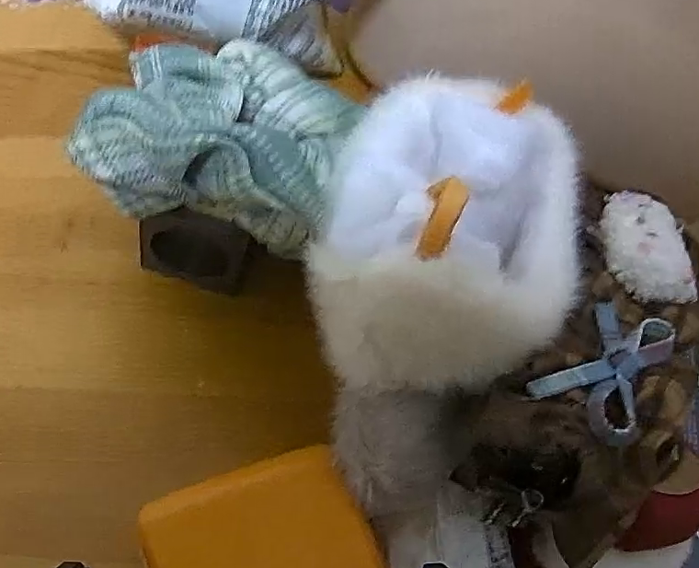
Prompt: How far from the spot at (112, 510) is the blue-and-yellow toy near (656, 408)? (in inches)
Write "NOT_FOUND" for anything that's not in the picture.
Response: NOT_FOUND

Prompt: checking depth order, the spot at (458, 168) or the dark brown block near (196, 257) nearer the camera? Write "NOT_FOUND" for anything that's not in the picture.
Response: Closer: the spot at (458, 168)

Prompt: The blue bow near (606, 381) or the spot at (44, 254), farther from camera? Write "NOT_FOUND" for anything that's not in the picture.
Response: Farther: the spot at (44, 254)

